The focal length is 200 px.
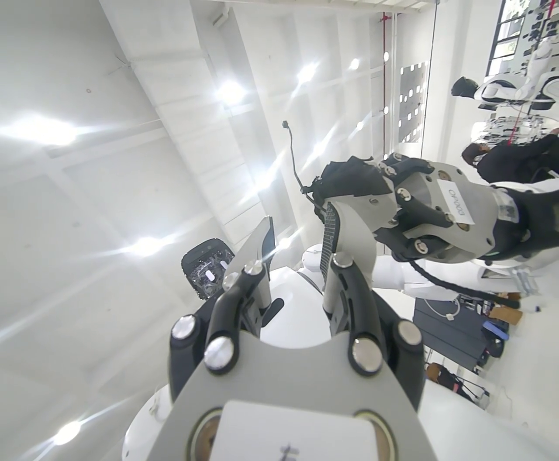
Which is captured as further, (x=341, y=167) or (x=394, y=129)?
(x=394, y=129)

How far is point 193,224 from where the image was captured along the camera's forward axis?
390.8 centimetres

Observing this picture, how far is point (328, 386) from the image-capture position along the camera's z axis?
0.178 feet

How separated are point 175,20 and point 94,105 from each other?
173.5 centimetres

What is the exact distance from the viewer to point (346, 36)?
16.721 feet

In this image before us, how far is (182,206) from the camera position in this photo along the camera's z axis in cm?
372.8

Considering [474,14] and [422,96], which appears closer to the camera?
[474,14]

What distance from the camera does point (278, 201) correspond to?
5.060 meters

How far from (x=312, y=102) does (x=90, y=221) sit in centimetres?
496.8

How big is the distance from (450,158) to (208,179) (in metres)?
6.916

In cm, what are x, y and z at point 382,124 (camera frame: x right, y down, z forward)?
(306.8, -322.7, 688.0)

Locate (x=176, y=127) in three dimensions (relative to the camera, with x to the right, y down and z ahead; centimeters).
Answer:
(-201.2, -148.5, 326.5)

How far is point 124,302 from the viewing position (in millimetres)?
3289

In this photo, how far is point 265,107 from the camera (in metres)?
4.120

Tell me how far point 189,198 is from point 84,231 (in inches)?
58.65

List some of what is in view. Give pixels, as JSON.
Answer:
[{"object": "zip tie", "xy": [293, 162]}]

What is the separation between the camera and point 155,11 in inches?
108.27

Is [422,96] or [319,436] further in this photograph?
[422,96]
